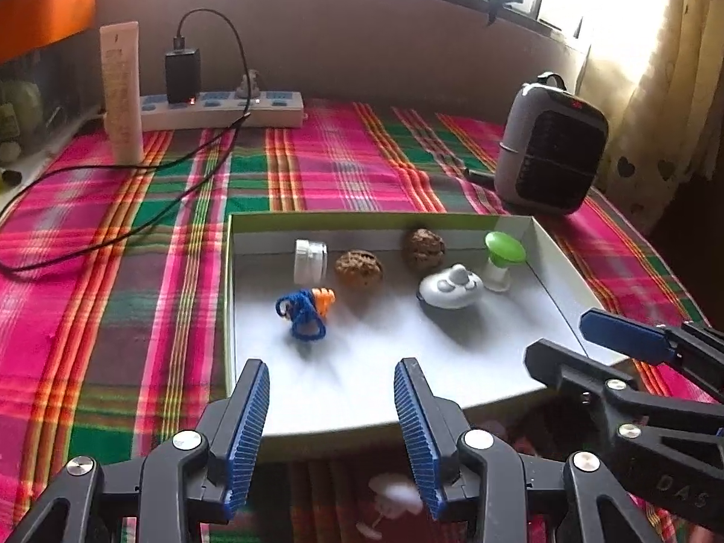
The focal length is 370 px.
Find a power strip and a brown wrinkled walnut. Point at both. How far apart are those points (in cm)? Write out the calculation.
Power strip: at (218, 107), depth ≈ 39.5 cm
Brown wrinkled walnut: at (359, 268), depth ≈ 22.1 cm
Offset across the image ≈ 24.5 cm
Depth offset = 39.5 - 22.1 = 17.4 cm
Straight-line distance = sqrt(offset across the image^2 + depth offset^2) = sqrt(24.5^2 + 17.4^2) = 30.1 cm
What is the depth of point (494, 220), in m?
0.270
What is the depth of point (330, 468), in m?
0.157
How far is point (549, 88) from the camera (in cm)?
27.9
